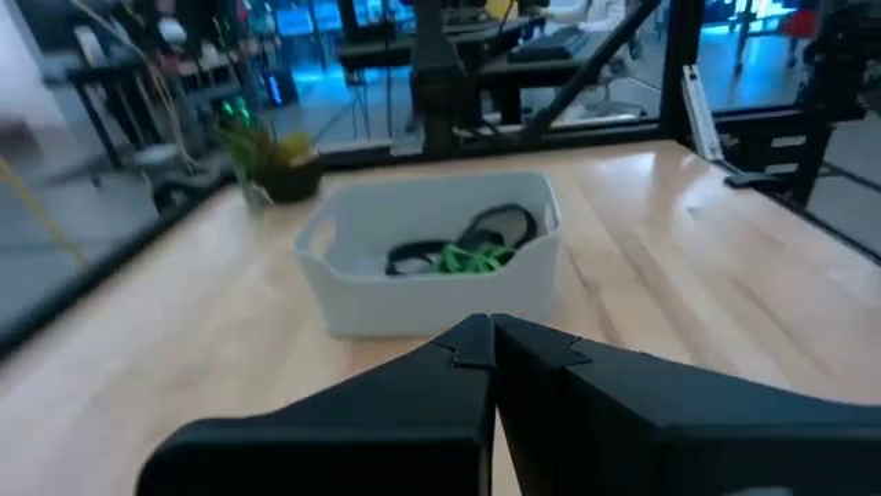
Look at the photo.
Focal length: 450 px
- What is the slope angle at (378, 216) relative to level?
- Approx. 86°
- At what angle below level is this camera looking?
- Approx. 29°
